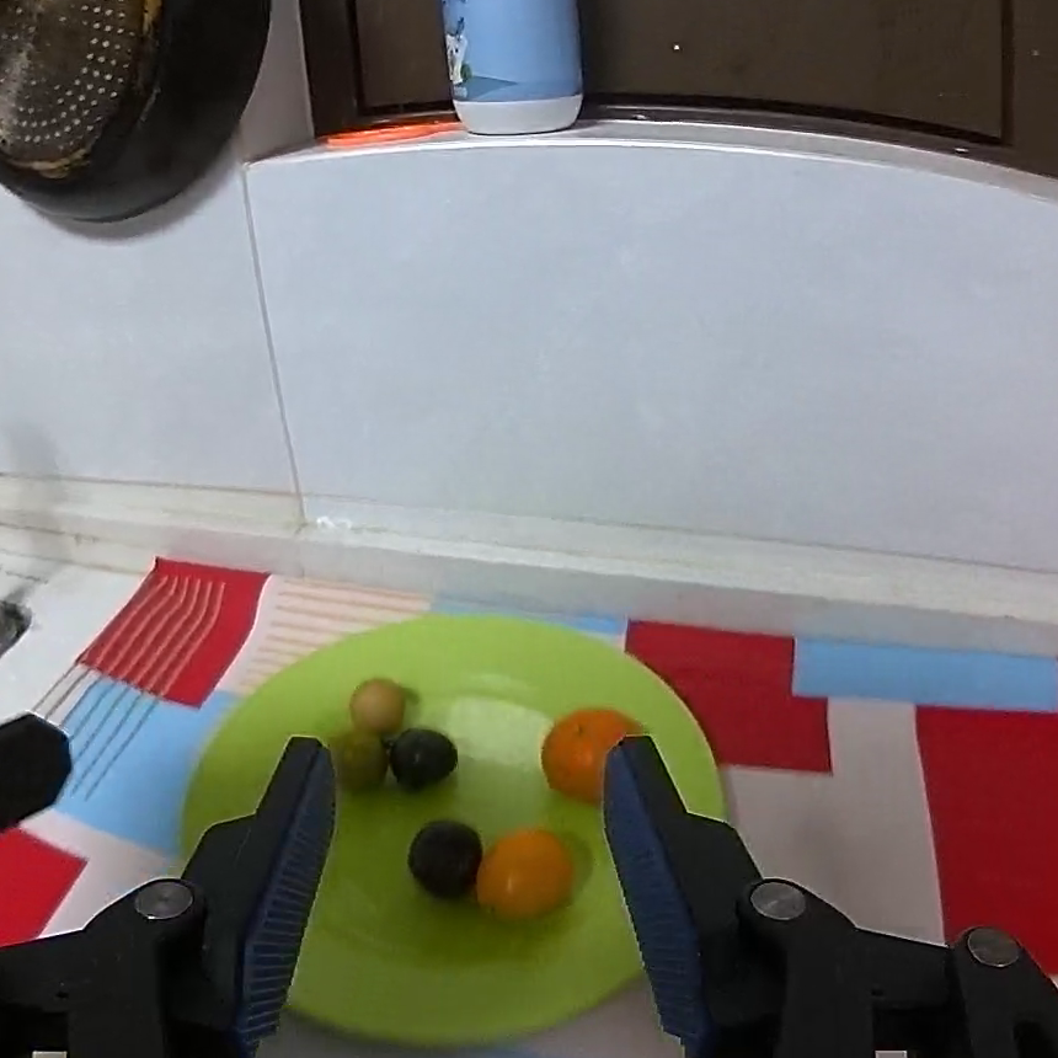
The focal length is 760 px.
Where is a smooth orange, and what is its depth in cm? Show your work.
Pixel: (577, 747)
Edges: (560, 791), (607, 707)
Size in pixels = √((607 − 560)² + (791 − 707)²) = 96 px
Real size ≈ 3.8 cm
Distance = focal length × real size ÷ size in pixels = 760 × 3.8 ÷ 96 = 30.1 cm
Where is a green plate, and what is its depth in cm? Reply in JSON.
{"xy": [399, 963], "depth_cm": 23.9}
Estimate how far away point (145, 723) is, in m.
0.356
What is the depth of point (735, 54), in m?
0.285
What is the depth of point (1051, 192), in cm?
23.0
